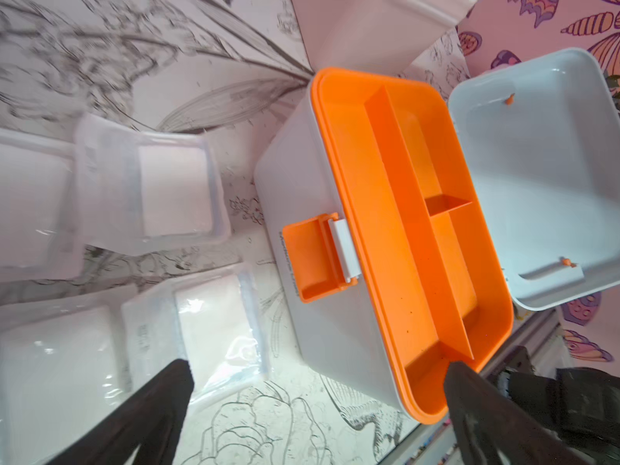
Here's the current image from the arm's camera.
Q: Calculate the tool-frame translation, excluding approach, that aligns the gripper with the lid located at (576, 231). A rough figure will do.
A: Move the gripper 25 centimetres right and 3 centimetres down.
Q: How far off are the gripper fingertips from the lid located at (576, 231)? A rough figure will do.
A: Around 29 centimetres, I'd say.
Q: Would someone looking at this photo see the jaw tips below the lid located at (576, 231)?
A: Yes.
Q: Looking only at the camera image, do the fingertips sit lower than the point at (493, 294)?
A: Yes.
